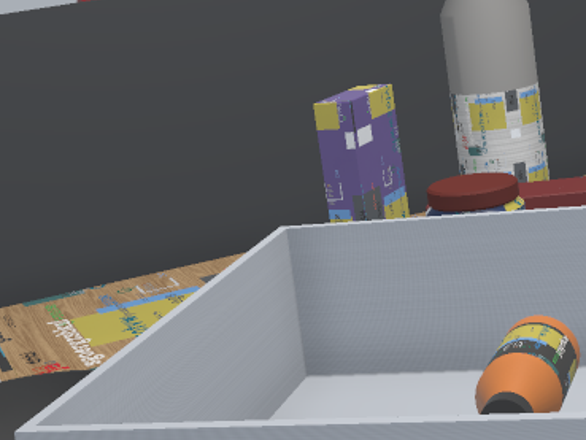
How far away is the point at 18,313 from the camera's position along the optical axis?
1.44 meters

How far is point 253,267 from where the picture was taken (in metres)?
1.02

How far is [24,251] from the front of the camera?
4.822ft

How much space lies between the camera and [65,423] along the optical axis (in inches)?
30.04

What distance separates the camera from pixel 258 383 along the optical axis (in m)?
1.01

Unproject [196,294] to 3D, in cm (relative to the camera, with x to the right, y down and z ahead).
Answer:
(-6.3, 4.8, 93.6)

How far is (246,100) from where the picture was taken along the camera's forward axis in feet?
4.99

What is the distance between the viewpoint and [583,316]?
102.7 cm

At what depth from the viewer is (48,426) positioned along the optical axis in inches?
28.75

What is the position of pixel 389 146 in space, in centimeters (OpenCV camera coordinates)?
(9.3, -7.0, 136.0)

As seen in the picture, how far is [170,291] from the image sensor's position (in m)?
1.43
